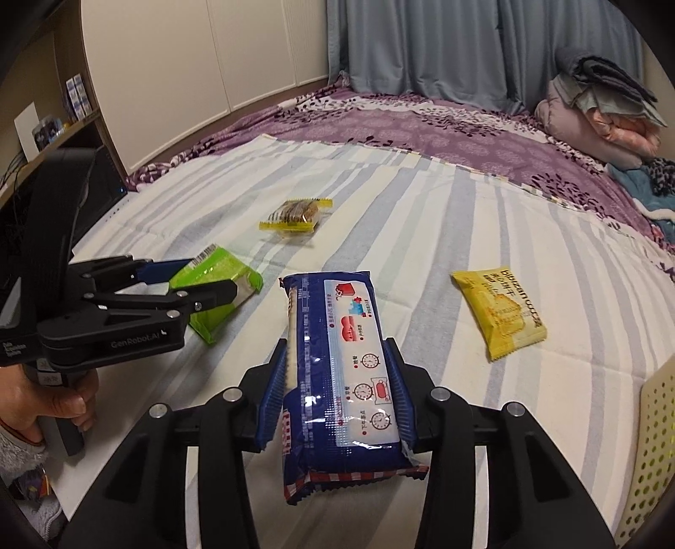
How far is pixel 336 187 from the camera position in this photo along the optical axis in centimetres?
32.7

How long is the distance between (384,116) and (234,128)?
1.771ft

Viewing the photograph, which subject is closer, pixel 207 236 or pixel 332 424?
pixel 332 424

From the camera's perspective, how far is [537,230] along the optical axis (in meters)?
0.24

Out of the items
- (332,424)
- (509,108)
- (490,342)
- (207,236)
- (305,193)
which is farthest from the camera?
(509,108)

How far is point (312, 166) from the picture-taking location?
0.40 meters

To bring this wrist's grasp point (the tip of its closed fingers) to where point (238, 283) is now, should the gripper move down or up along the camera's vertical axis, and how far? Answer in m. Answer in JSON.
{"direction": "up", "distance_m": 0.032}

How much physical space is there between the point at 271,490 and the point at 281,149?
66.8cm

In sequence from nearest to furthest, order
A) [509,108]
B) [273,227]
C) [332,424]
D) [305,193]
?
[332,424]
[273,227]
[305,193]
[509,108]

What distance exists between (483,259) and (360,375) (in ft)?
0.57

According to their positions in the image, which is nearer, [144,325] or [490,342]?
[144,325]

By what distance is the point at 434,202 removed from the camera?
284 mm

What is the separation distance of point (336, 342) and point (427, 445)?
59 millimetres

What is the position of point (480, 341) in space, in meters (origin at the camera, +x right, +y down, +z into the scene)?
(0.098, 0.044, 0.155)

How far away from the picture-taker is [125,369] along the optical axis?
16.0 centimetres

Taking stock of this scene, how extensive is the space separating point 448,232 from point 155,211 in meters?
0.44

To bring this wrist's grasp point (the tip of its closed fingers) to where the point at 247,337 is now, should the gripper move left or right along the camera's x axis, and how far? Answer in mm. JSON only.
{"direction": "left", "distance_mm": 67}

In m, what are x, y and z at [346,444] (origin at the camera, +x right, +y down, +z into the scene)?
(0.003, 0.056, 0.075)

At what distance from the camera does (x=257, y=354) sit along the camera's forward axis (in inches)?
6.67

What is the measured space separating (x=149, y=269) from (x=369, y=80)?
1428 mm

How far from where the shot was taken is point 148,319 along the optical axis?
0.10 meters

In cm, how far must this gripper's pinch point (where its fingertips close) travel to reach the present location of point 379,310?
6.4

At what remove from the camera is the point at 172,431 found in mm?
57

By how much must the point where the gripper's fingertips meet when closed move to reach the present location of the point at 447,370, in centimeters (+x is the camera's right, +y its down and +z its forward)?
(6.9, 2.2, 1.8)

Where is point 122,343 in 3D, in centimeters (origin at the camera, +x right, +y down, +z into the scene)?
(-10.0, 3.1, 8.7)

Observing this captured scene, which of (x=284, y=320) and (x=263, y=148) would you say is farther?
(x=263, y=148)

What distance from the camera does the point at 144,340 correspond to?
96 mm
